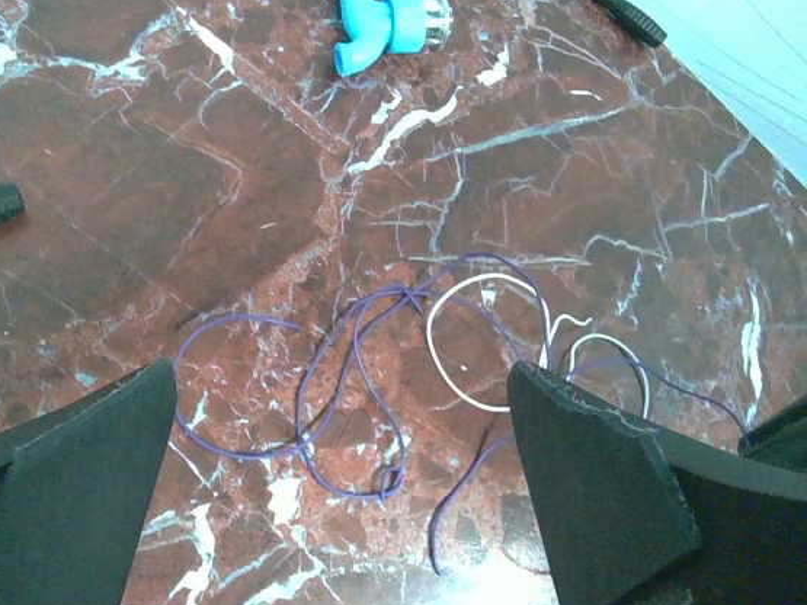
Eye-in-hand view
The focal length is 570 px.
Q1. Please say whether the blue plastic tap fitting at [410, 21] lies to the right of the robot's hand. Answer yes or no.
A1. yes

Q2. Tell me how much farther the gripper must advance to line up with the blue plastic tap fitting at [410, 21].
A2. Something like 290 mm.

